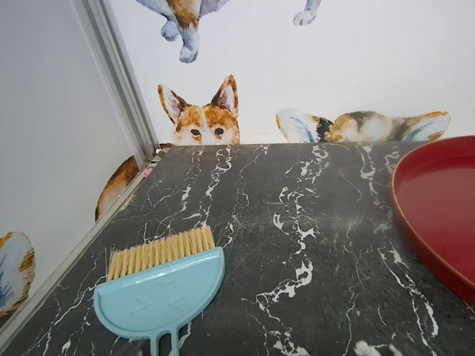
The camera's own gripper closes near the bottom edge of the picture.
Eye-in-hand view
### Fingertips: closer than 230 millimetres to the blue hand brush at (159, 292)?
Yep

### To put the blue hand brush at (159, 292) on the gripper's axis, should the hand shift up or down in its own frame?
Down

